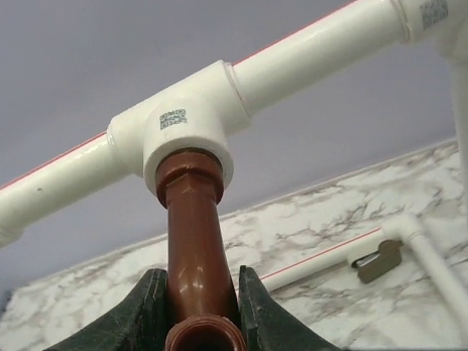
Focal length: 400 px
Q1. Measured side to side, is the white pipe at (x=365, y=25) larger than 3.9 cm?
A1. no

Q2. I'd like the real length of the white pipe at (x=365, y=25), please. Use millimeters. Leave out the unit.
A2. 67

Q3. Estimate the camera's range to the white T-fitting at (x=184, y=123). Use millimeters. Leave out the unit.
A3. 151

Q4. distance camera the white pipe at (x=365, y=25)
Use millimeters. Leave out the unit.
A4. 154

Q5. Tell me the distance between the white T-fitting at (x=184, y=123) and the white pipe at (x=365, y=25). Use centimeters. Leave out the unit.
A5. 8.2

